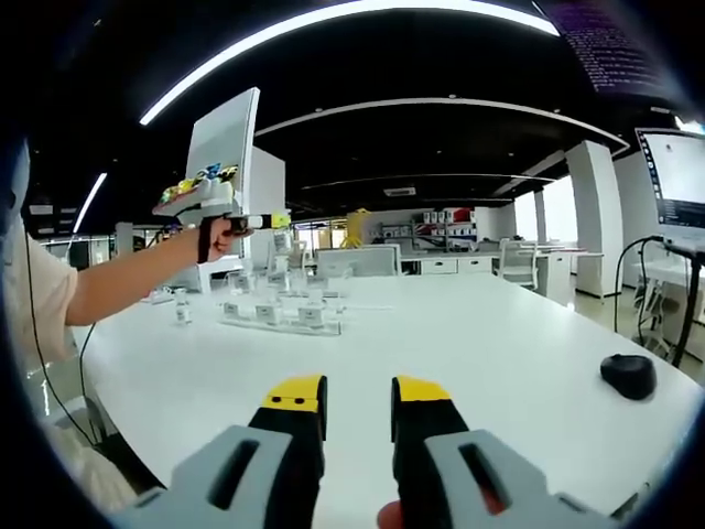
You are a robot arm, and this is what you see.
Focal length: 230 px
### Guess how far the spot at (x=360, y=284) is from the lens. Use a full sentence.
The spot at (x=360, y=284) has a depth from the camera of 40.4 inches.

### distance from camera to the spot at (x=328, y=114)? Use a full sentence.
The distance between the lens and the spot at (x=328, y=114) is 104.3 inches.

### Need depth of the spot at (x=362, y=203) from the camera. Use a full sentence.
Measured from the camera, the spot at (x=362, y=203) is 214.6 inches away.

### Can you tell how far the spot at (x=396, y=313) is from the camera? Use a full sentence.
As far as I can tell, the spot at (x=396, y=313) is 22.2 inches from the camera.

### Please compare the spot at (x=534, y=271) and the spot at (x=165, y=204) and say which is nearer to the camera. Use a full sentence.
Between the spot at (x=534, y=271) and the spot at (x=165, y=204), the lens is nearest to the spot at (x=165, y=204).

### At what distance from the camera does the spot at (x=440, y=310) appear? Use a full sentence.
The camera's distance to the spot at (x=440, y=310) comes out to 21.9 inches.

